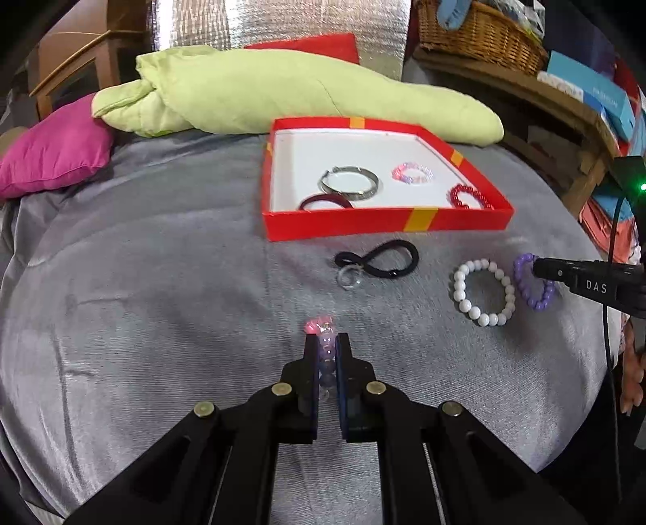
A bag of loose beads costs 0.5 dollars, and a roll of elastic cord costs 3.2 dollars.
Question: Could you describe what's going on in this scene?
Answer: A dark two-fingered gripper holds a beaded bracelet above a surface covered in grey fabric, where several other bracelets and bands lie. Some more are inside a shallow tray with a white base, and a second dark device reaches in from the right. Soft furnishings, a wicker basket and other household items fill the background.

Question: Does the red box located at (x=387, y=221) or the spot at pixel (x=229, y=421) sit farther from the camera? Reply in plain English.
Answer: Looks like the red box located at (x=387, y=221).

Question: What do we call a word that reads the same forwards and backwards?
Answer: It is called a palindrome.

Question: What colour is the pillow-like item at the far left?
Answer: It is bright pink, close to magenta.

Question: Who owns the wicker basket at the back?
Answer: The photo can't tell me who owns the basket.

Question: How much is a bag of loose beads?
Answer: 0.5 dollars

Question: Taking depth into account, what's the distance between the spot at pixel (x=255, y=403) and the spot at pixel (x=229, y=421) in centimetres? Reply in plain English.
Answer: My estimate is 1.2 cm.

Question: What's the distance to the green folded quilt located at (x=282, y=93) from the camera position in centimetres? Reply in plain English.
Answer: Depth: 31.5 cm.

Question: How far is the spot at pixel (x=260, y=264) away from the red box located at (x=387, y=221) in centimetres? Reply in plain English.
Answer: My estimate is 11.2 cm.

